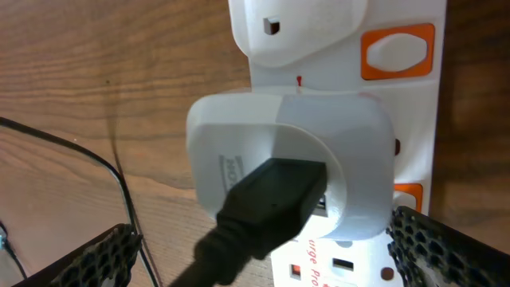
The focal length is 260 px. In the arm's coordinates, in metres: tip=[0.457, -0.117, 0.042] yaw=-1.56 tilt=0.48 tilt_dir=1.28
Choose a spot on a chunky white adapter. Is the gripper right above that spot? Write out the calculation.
Chunky white adapter: at (330, 127)
Where the gripper would land: (295, 183)
Gap right in the picture ~ 0.025 m
Gap up in the picture ~ 0.046 m
Picture right, in the arm's axes = (cos(yaw), sin(yaw)) = (cos(-1.56), sin(-1.56)) = (0.011, -1.000)
Picture up, in the arm's axes = (-sin(yaw), cos(yaw)) = (1.000, 0.011)
Move = gap right * picture right + gap up * picture up = 0.025 * (0.011, -1.000) + 0.046 * (1.000, 0.011) = (0.046, -0.024) m
Goal = tip + move = (0.457, -0.117) + (0.046, -0.024) = (0.503, -0.141) m
Length of the move = sqrt(0.046**2 + (-0.024)**2) = 0.052 m
Lined up (within 0.02 m)? 0.052 >= 0.02, so no
